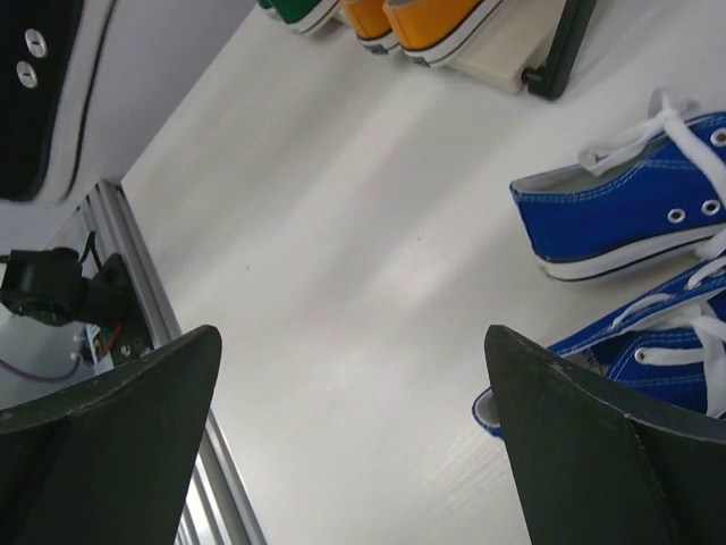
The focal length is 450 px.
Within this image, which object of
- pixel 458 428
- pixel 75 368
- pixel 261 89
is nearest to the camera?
pixel 458 428

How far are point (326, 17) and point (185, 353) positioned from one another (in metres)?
0.545

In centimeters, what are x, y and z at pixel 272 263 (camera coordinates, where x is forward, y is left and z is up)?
(51.9, 10.5, 1.4)

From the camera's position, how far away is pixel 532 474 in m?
0.111

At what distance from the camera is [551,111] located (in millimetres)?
389

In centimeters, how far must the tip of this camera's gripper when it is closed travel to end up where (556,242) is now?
20.2

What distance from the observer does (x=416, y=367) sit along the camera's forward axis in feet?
1.274

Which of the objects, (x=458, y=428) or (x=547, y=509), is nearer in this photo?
(x=547, y=509)

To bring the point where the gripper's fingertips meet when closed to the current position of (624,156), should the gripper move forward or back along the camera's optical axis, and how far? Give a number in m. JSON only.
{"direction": "forward", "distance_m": 0.118}

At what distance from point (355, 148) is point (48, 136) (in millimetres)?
308

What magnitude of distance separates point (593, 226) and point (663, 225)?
1.47 inches

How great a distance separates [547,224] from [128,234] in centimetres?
65.8

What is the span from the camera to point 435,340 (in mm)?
387

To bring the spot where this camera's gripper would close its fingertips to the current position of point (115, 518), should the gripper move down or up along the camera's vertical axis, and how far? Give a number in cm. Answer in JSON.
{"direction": "down", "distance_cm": 2.7}

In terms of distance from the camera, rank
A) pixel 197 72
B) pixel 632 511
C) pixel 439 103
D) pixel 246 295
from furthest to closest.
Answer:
pixel 197 72, pixel 246 295, pixel 439 103, pixel 632 511

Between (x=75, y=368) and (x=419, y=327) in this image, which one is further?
(x=75, y=368)

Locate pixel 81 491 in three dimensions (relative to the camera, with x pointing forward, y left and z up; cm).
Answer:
(7.4, 4.8, -3.6)

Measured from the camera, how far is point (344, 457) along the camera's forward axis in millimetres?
401

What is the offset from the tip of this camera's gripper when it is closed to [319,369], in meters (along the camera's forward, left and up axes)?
(0.293, 0.040, -0.073)

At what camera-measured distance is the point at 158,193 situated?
2.297 feet

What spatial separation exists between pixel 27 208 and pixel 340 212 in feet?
2.131

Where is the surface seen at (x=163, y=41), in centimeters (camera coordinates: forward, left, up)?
(71.8, 32.5, 38.3)

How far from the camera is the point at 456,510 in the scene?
1.108 feet

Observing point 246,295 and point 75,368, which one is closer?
point 246,295

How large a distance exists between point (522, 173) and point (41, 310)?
0.568m

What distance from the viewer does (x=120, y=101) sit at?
745mm

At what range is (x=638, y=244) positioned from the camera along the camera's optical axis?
0.905ft
